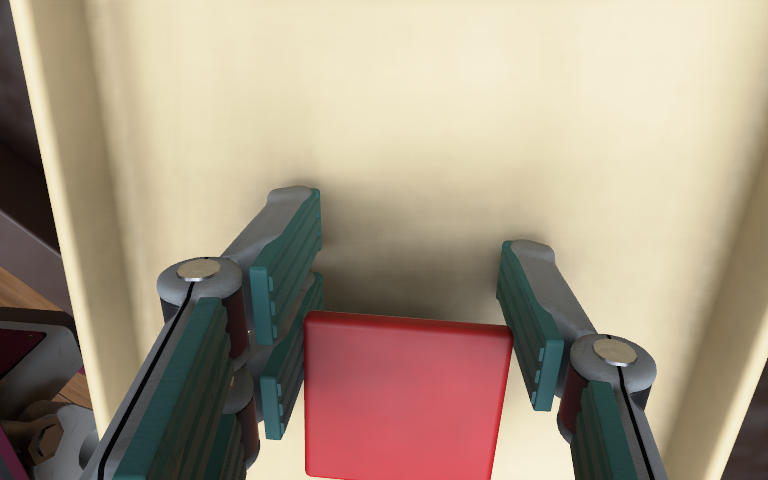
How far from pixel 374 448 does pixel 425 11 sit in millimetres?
113

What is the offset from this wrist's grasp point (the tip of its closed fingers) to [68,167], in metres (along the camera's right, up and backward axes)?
(-0.083, 0.032, 0.007)

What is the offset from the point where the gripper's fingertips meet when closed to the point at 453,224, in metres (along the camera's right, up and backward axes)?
(0.013, 0.019, -0.012)

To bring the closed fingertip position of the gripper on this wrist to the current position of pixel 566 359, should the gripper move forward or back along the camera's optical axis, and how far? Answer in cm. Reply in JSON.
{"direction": "back", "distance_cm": 2.5}

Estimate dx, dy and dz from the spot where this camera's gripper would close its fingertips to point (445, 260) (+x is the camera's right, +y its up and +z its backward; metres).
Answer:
(0.011, 0.008, -0.016)

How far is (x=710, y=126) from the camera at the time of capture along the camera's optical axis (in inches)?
5.08

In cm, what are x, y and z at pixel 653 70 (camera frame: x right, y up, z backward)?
(6.6, 4.1, -12.5)

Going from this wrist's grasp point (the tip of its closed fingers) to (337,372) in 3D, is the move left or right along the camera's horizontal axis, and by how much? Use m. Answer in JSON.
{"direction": "left", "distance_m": 0.018}

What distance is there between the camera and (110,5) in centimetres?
12.9

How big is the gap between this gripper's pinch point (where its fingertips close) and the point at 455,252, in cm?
2.3

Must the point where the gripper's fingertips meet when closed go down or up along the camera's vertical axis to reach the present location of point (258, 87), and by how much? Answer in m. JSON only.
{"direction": "up", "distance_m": 0.054}

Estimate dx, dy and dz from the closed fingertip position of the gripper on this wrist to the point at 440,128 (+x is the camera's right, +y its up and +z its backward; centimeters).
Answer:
(0.8, 4.3, -0.2)

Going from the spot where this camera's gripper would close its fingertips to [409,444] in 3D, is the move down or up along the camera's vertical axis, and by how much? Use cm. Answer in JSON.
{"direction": "down", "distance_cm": 4.0}

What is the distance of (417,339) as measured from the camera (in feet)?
0.408

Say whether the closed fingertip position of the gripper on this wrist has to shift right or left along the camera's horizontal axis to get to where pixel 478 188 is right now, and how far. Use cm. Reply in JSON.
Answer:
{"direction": "right", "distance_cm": 1.9}

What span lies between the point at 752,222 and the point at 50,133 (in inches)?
6.78

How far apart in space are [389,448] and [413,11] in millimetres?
112

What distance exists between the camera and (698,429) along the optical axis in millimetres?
146

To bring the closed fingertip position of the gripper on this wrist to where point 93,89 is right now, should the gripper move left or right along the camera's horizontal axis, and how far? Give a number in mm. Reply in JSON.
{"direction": "left", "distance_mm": 81}

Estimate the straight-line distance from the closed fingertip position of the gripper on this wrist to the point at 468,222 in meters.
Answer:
0.028
